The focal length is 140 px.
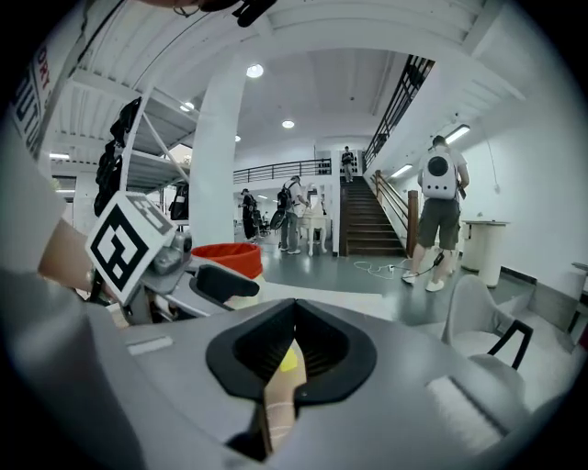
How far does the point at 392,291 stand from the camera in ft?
4.106

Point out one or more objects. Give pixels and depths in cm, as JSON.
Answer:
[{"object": "yellow block", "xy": [288, 359], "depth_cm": 18.6}]

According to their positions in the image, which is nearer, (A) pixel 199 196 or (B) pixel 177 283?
(B) pixel 177 283

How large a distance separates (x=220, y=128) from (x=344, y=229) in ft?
7.668

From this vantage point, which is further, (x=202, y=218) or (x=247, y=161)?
(x=247, y=161)

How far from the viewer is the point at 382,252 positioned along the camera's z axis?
2482mm

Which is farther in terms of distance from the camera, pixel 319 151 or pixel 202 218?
pixel 319 151

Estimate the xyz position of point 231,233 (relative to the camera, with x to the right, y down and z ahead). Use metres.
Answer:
(-0.512, 0.024, 1.022)

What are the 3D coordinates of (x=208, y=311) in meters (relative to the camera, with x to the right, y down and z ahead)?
(-0.076, 0.069, 0.096)

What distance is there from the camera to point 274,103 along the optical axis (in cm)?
424.7

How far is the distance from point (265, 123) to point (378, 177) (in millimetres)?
5323

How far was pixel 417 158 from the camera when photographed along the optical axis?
3004 mm

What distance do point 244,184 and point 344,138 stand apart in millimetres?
5356

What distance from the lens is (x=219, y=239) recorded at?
2.960 ft

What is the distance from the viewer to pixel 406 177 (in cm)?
391.8

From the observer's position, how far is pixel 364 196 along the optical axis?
4404 mm

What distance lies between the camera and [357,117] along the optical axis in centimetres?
487.3

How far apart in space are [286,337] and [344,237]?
101.54 inches
